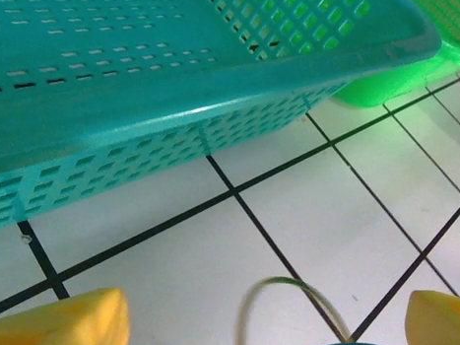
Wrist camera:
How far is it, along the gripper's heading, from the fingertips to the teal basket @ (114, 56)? 168 millimeters
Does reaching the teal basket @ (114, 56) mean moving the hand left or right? left
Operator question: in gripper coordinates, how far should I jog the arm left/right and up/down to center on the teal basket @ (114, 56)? left by 89 millimeters, then up by 29 millimeters
